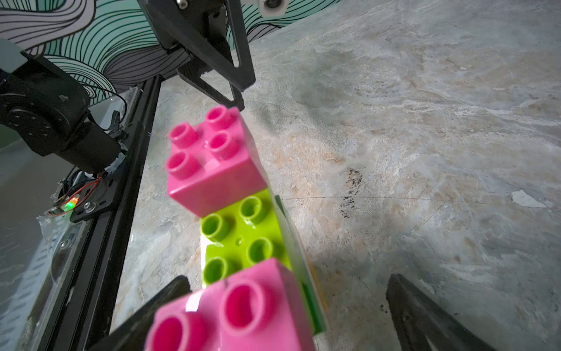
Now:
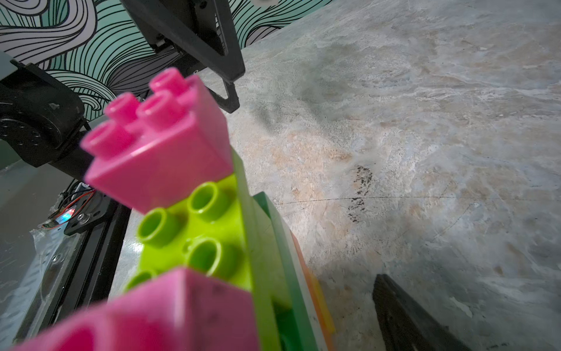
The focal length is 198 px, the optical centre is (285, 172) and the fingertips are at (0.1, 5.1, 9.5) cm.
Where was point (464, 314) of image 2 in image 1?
[428, 292]
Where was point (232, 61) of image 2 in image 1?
[243, 71]
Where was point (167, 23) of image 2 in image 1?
[189, 37]
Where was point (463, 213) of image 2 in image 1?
[434, 212]
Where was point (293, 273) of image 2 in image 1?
[302, 260]
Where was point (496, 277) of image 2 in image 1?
[455, 264]
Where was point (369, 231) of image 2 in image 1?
[357, 225]
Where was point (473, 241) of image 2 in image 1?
[440, 236]
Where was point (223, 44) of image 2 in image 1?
[235, 54]
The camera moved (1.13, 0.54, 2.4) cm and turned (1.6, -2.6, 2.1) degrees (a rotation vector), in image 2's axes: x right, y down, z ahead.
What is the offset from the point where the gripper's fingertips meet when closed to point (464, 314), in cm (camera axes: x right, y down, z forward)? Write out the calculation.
Same point in image 1: (428, 292)
Lens distortion: small
With the camera's turn undone = (428, 292) rotated by (-1.6, 2.6, -2.1) degrees = (450, 298)
Shift in y = 298 - 314 = -16 px
Pixels from centre = 298 - 172 = 126 px
Depth = (focal length × move down - pixels from centre × move ahead) / shift = (198 × 0.54 - 126 × 2.4) / (-16) = (106.92 - 302.4) / (-16) = -195.48 / (-16) = 12.2 cm
Right of the camera ≈ 11.1 cm
Down from the camera ≈ 8.2 cm
From the fingertips = (right, down, depth) - fingertips = (11.1, 8.2, 12.2) - (0.1, 5.1, 9.5) = (11.0, 3.1, 2.7) cm
Between the fingers? no
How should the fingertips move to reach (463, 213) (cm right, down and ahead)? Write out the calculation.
Same point in image 1: (434, 212)
Lens distortion: small
With the camera's turn undone = (434, 212) rotated by (-1.6, 2.6, -2.1) degrees = (451, 213)
Shift in x = 451 - 463 = -12 px
Pixels from centre = 451 - 285 = 166 px
Depth = (focal length × move right - pixels from centre × move ahead) / shift = (198 × 1.13 - 166 × 2.4) / (-12) = (223.74 - 398.4) / (-12) = -174.66 / (-12) = 14.6 cm
Right of the camera ≈ 13.1 cm
Down from the camera ≈ 2.8 cm
From the fingertips = (right, down, depth) - fingertips = (13.1, 2.8, 14.6) - (0.1, 5.1, 9.5) = (13.0, -2.3, 5.1) cm
Between the fingers? no
